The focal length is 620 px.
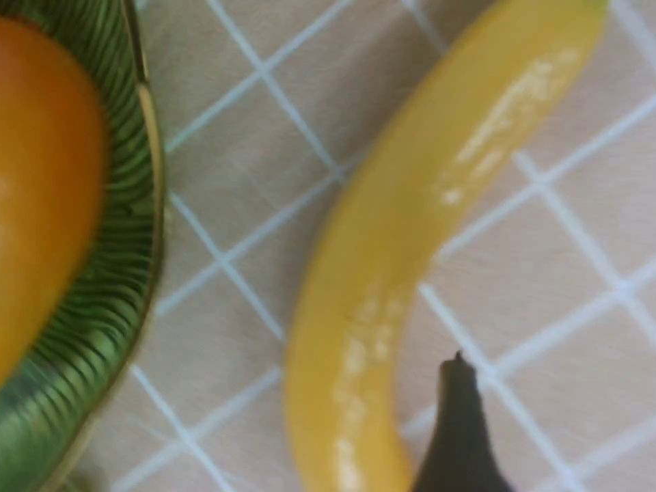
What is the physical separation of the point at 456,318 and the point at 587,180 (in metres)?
0.057

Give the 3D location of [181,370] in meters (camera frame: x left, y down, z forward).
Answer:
(0.050, 0.043, 0.214)

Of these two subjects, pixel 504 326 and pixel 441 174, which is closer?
pixel 441 174

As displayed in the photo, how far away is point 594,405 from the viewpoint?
19.1 centimetres

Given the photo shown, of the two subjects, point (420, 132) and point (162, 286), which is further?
point (162, 286)

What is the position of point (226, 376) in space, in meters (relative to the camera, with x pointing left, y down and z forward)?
(0.034, 0.045, 0.212)

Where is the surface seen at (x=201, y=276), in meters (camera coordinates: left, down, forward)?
(0.042, 0.010, 0.209)

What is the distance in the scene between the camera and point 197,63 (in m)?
0.201

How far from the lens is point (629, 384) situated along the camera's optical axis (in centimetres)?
18.8

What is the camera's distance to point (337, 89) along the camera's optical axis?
0.194 meters

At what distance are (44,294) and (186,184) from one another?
0.057 meters

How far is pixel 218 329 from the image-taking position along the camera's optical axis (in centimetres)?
21.0

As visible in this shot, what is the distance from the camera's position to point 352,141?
195 millimetres

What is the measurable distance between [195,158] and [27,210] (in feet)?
0.190

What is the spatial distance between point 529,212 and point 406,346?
0.188ft

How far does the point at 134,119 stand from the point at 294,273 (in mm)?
68

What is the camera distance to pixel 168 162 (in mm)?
206

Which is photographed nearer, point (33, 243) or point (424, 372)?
point (33, 243)

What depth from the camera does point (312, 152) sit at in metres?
0.198

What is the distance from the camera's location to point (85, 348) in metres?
0.198
